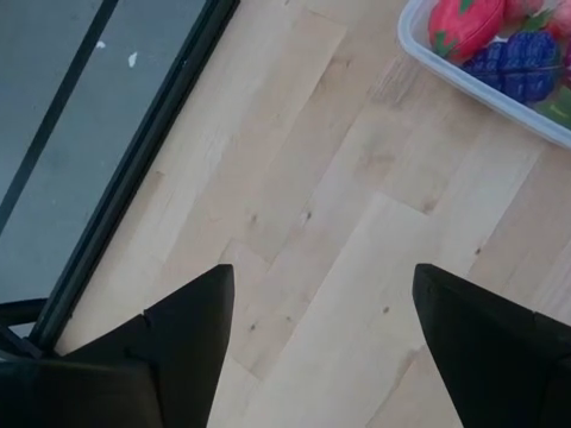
Operator: Estimate the distance from the camera to the red strawberry located at (464,24). Use cm.
Robot: 27.0
Operator: Tell me the distance from the viewpoint to the blue-purple berry located at (518,67). Use cm.
Robot: 25.8
Operator: The spot at (353,220) or the spot at (521,63): which one is farther away from the camera?
Robot: spot at (353,220)
Operator: Could you estimate how far the spot at (179,109) is from the camera? Use cm.
Robot: 38.2
